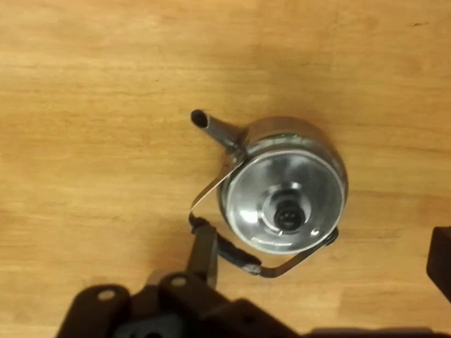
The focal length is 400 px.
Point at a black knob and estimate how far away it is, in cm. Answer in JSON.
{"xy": [290, 217], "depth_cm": 31.3}
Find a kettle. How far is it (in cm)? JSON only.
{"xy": [281, 180], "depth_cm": 30.9}
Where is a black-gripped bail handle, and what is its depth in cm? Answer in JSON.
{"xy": [233, 254], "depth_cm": 36.5}
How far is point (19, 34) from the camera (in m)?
0.332
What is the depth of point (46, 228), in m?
0.416
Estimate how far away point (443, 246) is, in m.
0.152
